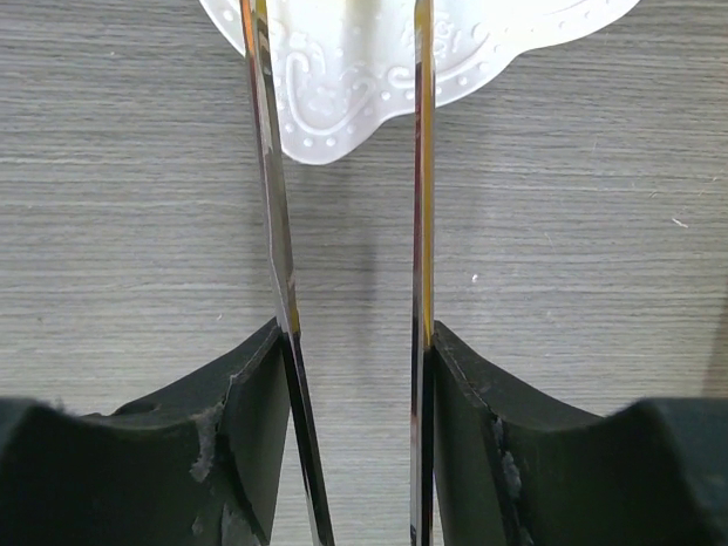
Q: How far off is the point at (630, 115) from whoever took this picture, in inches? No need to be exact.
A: 8 inches
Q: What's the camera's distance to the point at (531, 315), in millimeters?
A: 209 millimeters
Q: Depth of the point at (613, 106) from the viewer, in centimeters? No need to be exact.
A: 19 centimeters
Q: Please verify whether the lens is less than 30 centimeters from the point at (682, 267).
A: yes
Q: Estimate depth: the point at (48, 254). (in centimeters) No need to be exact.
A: 19 centimeters
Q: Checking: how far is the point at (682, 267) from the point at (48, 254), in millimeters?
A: 280 millimeters
